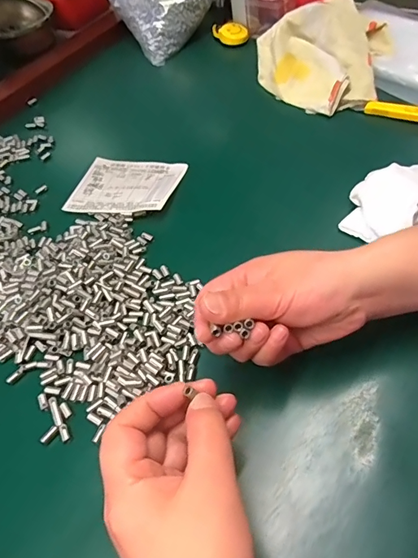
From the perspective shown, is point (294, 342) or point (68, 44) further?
point (68, 44)

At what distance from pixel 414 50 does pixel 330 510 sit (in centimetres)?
54.2

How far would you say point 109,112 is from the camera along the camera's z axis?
2.308 feet

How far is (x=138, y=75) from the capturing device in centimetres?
68.2

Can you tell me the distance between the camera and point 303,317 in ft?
0.910

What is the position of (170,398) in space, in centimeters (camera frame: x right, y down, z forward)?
(-2.0, 6.6, 25.3)

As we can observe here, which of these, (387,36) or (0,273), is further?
(387,36)

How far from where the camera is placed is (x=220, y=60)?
2.162 feet

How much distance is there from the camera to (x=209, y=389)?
0.260 meters

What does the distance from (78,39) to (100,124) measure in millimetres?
139

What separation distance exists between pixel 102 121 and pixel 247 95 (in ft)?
0.753

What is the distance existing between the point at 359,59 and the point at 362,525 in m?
0.494

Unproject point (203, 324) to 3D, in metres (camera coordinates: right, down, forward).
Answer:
(-0.002, 0.027, 0.274)

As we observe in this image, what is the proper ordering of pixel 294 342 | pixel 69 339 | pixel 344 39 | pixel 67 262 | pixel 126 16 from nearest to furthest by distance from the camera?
pixel 294 342
pixel 69 339
pixel 67 262
pixel 344 39
pixel 126 16

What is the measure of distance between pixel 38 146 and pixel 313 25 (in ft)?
1.223

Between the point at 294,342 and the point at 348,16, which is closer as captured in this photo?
the point at 294,342

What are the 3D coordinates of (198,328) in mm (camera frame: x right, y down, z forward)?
(-5, 30, 276)

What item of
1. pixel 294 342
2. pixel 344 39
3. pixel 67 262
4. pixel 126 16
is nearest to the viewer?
pixel 294 342

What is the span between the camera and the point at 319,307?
27.4 centimetres

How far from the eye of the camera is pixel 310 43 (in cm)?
55.0

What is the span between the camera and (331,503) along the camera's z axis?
27.5cm

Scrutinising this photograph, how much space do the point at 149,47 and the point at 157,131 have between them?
0.404 feet

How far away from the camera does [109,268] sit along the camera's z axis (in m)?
0.409
